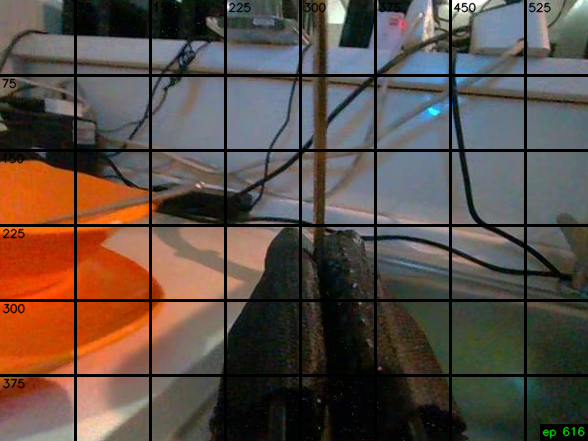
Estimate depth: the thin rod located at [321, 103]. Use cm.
8.3 centimetres

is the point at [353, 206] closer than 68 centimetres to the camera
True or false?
True

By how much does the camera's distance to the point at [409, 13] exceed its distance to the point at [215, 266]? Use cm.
11.2 centimetres

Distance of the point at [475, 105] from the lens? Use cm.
43.9 centimetres

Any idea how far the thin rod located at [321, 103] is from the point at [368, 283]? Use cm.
3.9 centimetres

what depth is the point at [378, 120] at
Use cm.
47.2 centimetres

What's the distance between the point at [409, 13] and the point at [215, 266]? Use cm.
37.6 centimetres

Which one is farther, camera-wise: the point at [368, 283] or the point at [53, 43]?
The point at [53, 43]

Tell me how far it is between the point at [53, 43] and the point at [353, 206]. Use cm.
57.6 centimetres

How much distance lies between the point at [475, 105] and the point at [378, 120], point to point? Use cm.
11.0 centimetres

